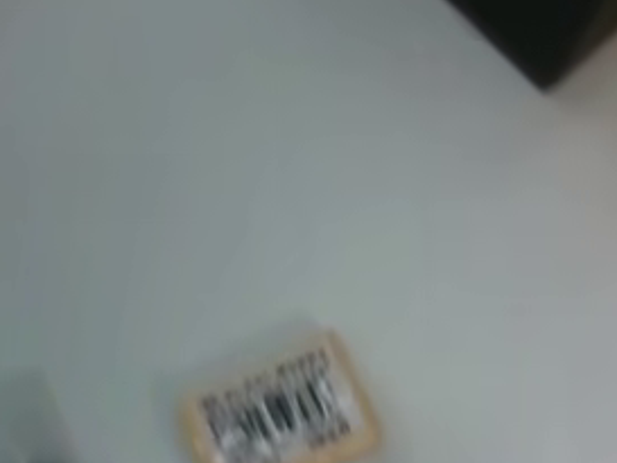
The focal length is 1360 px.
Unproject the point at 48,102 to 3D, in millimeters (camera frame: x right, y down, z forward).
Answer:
(-50, -25, 261)

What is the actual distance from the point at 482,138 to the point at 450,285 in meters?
0.029

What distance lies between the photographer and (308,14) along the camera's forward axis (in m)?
0.267

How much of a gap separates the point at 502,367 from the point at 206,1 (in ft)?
0.294

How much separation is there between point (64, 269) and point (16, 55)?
44mm

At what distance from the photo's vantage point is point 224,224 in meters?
0.255

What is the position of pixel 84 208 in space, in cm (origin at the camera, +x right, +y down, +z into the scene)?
(-4.2, -0.4, 25.5)

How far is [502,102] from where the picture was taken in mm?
263

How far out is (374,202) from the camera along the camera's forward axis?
0.843 feet

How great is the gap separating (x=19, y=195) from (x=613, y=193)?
0.362 feet

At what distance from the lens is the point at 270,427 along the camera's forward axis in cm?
23.4

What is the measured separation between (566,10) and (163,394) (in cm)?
9.6

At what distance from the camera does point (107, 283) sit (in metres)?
0.251

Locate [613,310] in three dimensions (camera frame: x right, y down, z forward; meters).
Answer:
(0.055, 0.015, 0.253)

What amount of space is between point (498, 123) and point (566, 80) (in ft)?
0.050

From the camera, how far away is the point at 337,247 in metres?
0.254

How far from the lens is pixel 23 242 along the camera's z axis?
253 mm

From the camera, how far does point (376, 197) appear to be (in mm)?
257
